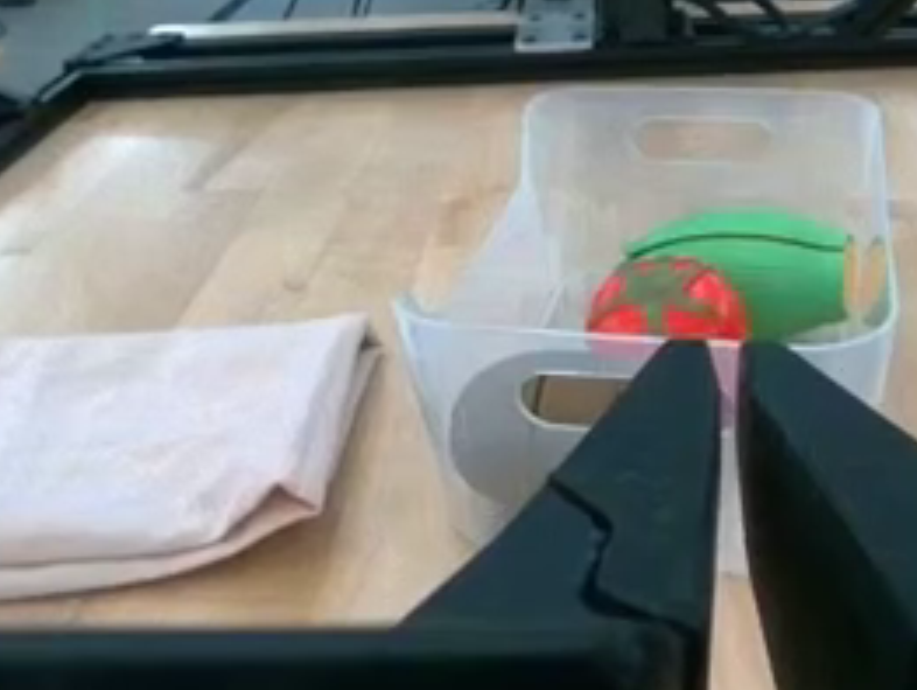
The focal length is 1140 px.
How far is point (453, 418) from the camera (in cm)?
30.5
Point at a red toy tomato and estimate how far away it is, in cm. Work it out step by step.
Pixel: (663, 299)
Edge pixels: (593, 299), (740, 299)
Size in pixels = 740 - 593 = 147 px
Real size ≈ 4.9 cm
Depth = focal length × real size / size in pixels = 1140 × 4.9 / 147 = 38.0 cm
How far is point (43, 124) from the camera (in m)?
0.67
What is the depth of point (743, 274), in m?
0.40
